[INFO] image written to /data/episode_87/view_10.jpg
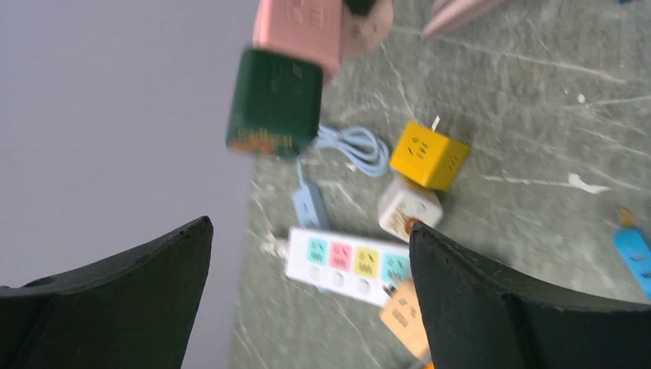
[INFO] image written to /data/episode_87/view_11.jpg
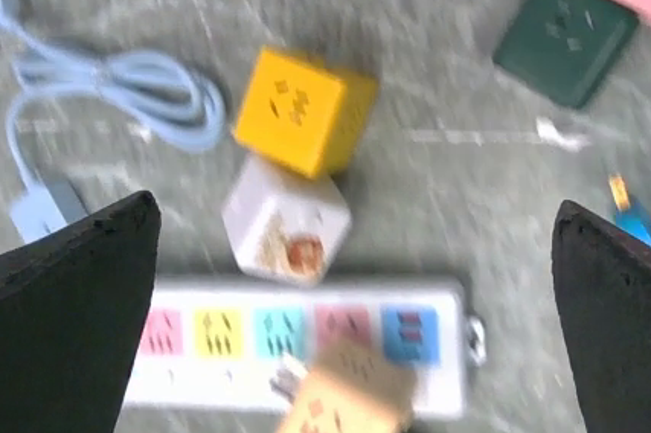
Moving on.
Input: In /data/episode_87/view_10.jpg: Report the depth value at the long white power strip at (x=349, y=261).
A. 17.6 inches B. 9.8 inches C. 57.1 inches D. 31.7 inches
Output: A
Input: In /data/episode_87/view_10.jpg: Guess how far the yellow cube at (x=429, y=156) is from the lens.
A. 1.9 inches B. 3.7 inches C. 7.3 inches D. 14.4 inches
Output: D
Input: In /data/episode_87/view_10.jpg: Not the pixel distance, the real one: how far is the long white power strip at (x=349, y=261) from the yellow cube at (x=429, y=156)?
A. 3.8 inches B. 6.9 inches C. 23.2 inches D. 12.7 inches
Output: B
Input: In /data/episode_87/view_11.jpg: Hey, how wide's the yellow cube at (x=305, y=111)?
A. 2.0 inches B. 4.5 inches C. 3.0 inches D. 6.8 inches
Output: C
